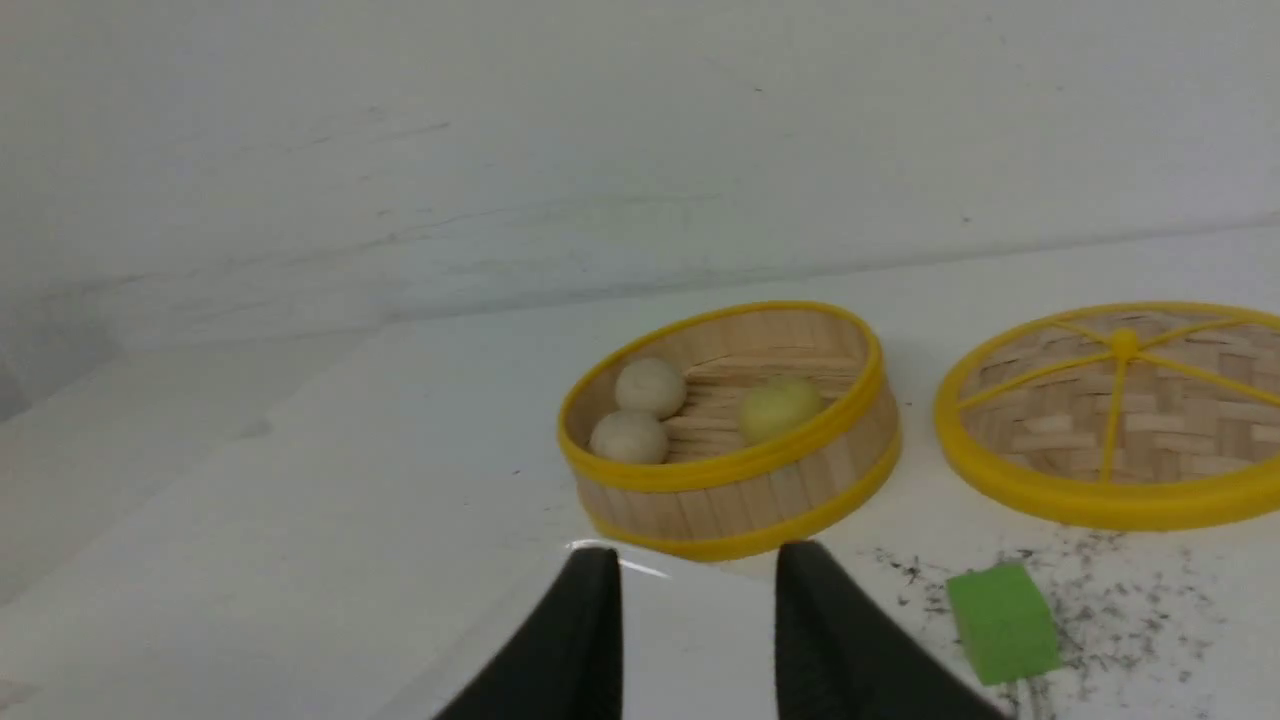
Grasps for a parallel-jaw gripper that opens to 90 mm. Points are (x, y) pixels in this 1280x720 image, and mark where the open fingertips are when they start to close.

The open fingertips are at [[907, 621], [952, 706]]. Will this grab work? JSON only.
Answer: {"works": false, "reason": "misses"}

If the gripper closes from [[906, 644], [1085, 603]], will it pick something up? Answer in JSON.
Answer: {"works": true}

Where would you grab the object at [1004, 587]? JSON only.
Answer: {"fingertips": [[939, 653], [1067, 626]]}

